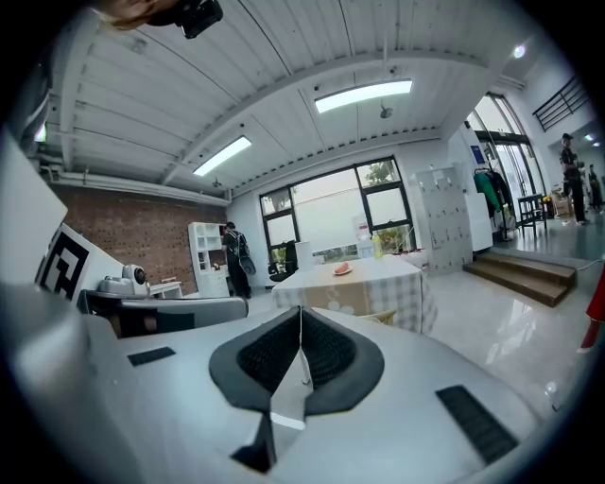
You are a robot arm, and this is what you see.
From the camera's viewpoint, the closer of the spot at (295,148) and the spot at (346,181) is the spot at (295,148).
The spot at (346,181) and the spot at (363,233) sit about 1.37m from each other.
Measured from the camera, the farther of the spot at (363,233) and the spot at (369,187) is the spot at (369,187).
In this image, the depth of the spot at (359,151) is roughly 2.59m.
Comparing the spot at (207,238) and the spot at (314,138), the more distant object is the spot at (207,238).
